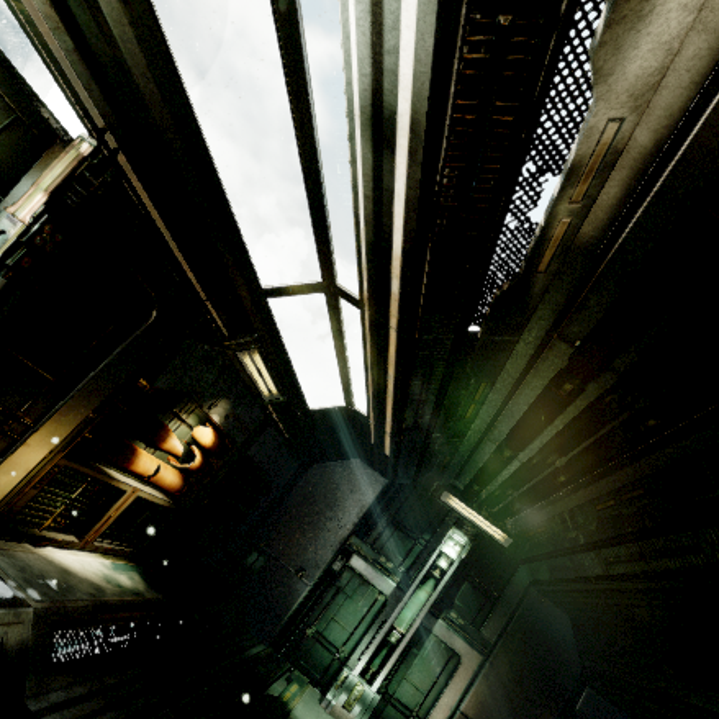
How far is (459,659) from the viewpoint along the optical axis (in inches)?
391

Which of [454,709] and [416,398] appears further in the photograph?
[454,709]

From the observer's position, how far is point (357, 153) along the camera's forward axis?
3330 mm

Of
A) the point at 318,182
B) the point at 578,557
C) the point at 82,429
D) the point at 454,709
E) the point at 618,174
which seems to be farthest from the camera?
the point at 454,709

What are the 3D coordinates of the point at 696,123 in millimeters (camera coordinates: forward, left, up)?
(2717, -1797, 1243)

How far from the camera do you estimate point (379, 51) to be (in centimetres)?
262

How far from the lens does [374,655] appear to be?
9.75 metres

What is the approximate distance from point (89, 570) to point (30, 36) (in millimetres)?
4948

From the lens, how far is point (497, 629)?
10093mm

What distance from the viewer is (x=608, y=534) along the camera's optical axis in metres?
6.59

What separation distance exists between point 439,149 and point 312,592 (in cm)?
983

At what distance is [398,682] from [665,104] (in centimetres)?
1052

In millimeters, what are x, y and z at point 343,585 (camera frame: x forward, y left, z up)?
(10610, 303, -4678)

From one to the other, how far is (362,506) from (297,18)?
977cm

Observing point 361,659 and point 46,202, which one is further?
point 361,659

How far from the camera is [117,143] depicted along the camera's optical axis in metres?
3.47

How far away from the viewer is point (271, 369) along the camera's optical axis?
21.9ft

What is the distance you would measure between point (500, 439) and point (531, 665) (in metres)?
5.30

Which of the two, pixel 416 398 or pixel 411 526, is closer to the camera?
pixel 416 398

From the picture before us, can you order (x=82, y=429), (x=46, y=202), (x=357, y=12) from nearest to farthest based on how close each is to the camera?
(x=357, y=12), (x=46, y=202), (x=82, y=429)

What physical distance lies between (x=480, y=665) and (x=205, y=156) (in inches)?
402

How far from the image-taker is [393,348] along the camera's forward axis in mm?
5377

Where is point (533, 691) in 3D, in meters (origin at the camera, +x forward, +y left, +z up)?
(9.62, -3.38, -6.45)
